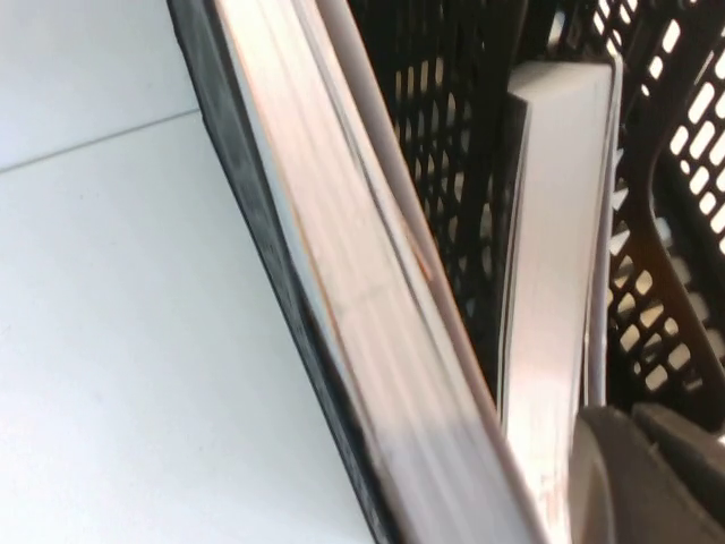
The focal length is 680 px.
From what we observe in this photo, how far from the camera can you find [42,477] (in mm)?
388

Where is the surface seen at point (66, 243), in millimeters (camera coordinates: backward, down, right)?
(-419, -23, -177)

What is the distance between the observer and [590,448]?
0.102 meters

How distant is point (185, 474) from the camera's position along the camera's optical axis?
1.302 ft

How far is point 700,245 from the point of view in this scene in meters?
0.369

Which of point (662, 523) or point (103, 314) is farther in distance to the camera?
point (103, 314)

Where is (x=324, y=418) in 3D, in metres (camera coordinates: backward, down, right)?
(-0.413, 0.083, -0.020)

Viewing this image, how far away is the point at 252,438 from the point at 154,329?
88 millimetres

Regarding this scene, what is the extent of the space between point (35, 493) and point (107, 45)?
27.6cm

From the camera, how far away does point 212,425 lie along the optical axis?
0.405 metres

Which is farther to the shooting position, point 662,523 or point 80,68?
point 80,68

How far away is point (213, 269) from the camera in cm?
42.5

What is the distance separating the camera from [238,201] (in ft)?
1.375

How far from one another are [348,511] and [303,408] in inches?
2.56

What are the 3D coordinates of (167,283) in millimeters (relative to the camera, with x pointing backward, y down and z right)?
(-420, 2, -117)

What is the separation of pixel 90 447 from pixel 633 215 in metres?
0.319

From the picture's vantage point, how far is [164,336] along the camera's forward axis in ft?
1.355

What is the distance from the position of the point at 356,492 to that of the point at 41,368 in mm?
197

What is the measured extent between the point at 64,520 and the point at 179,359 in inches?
4.21

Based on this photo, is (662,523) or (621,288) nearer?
(662,523)

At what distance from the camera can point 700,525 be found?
0.076 meters
